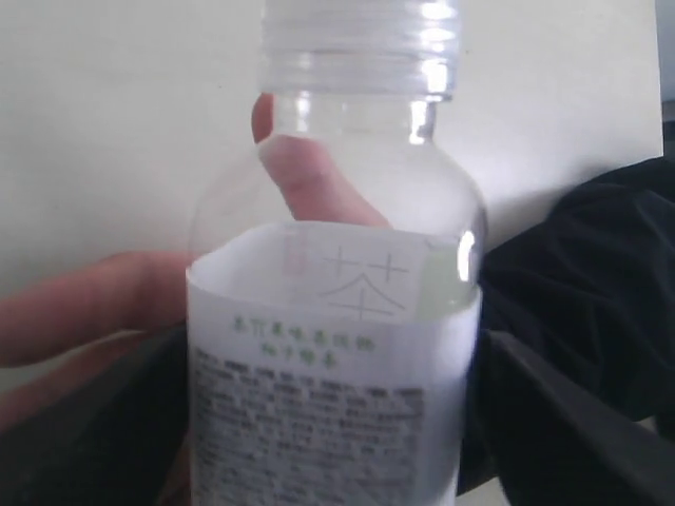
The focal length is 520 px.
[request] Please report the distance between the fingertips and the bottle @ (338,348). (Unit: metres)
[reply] Looks like 0.031 metres.
